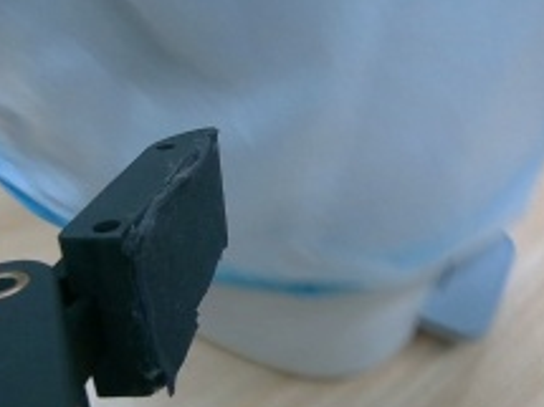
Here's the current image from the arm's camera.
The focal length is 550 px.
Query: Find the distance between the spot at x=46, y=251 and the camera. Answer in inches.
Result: I'd estimate 13 inches.
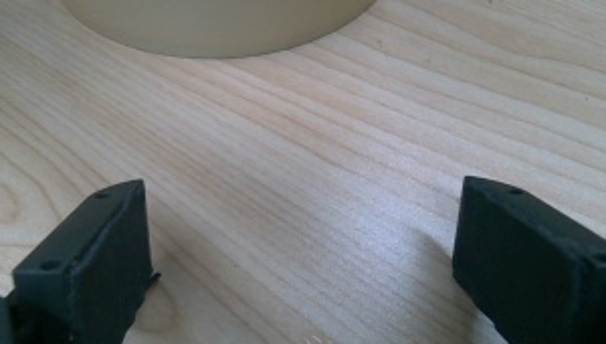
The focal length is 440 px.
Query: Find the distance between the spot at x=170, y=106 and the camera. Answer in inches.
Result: I'd estimate 5 inches.
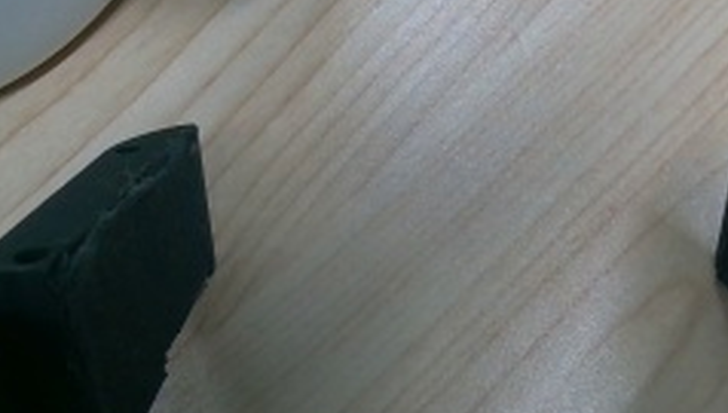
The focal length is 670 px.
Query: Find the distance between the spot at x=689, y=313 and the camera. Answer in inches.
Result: I'd estimate 4 inches.
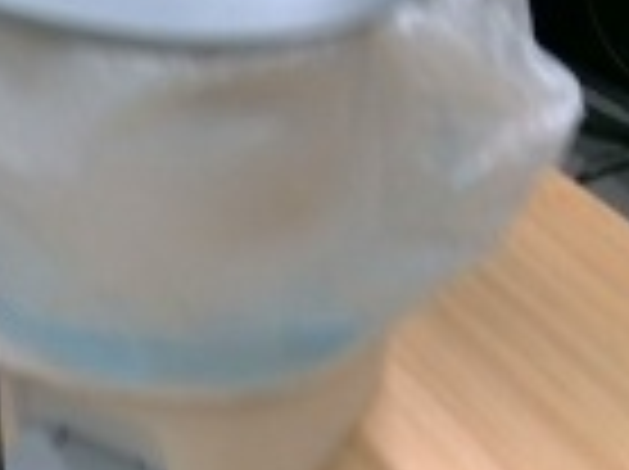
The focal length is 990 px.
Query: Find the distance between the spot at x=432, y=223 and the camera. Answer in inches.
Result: I'd estimate 12 inches.
